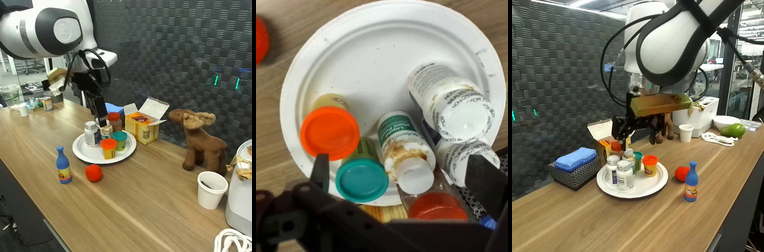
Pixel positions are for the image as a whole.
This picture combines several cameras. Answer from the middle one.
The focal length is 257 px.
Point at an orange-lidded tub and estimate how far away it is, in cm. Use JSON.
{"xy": [330, 133], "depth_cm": 21.7}
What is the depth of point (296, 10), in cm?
22.2
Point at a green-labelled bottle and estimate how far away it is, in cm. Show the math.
Position in the image: (401, 140)
Opposite edges: (384, 166), (425, 140)
Span in the image = sqrt((425 - 384)^2 + (166 - 140)^2) = 49 px
Physical span: about 4.0 cm
Distance from the camera = focal length * physical span / span in the image = 257 * 4.0 / 49 = 21.0 cm
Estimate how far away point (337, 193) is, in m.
0.29
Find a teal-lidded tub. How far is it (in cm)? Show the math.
Position in the image: (362, 180)
Opposite edges: (335, 183), (380, 163)
Span in the image = sqrt((380 - 335)^2 + (183 - 163)^2) = 49 px
Physical span: about 4.5 cm
Distance from the camera = focal length * physical span / span in the image = 257 * 4.5 / 49 = 23.6 cm
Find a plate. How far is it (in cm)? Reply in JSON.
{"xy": [377, 60], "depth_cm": 24.2}
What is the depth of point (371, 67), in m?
0.24
